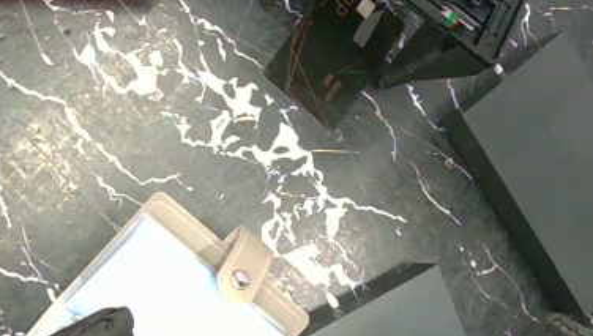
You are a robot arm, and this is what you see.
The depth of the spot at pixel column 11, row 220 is 33.9 cm.
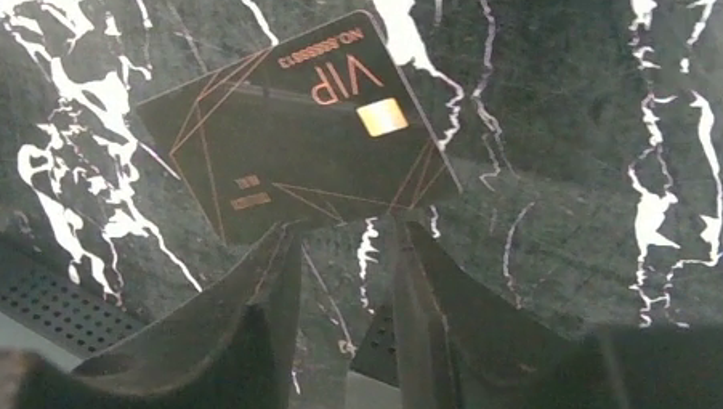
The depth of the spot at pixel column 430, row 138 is 16.9 cm.
